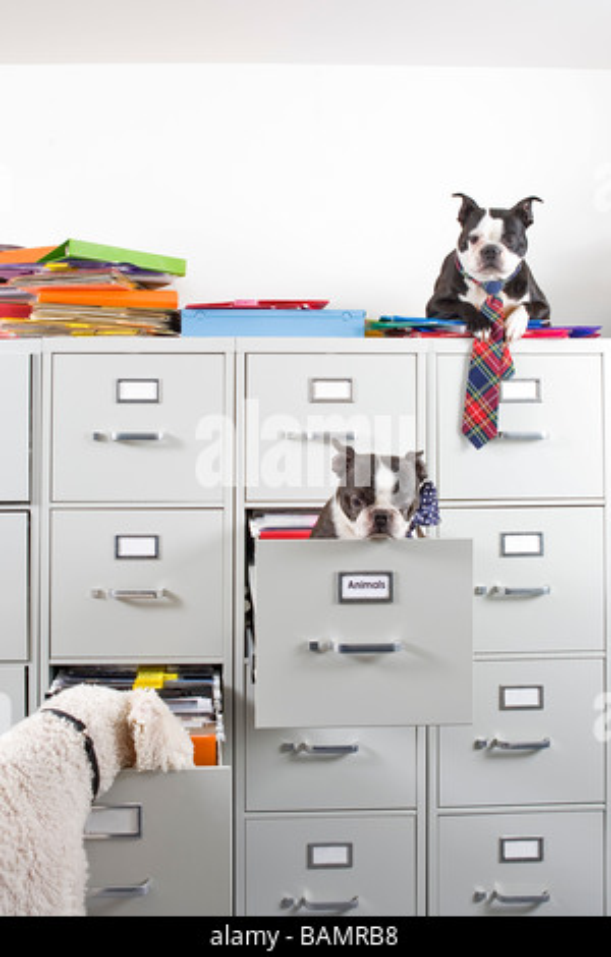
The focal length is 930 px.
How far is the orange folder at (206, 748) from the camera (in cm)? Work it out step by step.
Endpoints: (205, 734), (205, 767)
True size ≈ 6.2 cm
Size in pixels = 767 − 734 = 33 px
Depth = focal length × true size ÷ size in pixels = 930 × 6.2 ÷ 33 = 174.7 cm
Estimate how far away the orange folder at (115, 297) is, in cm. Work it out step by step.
Endpoints: (35, 294), (178, 300)
True size ≈ 33.7 cm
Size in pixels = √((178 − 35)² + (300 − 294)²) = 143 px
Depth = focal length × true size ÷ size in pixels = 930 × 33.7 ÷ 143 = 219.2 cm
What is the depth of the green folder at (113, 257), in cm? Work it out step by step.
Endpoints: (51, 251), (187, 265)
True size ≈ 32.1 cm
Size in pixels = √((187 − 51)² + (265 − 251)²) = 137 px
Depth = focal length × true size ÷ size in pixels = 930 × 32.1 ÷ 137 = 217.9 cm
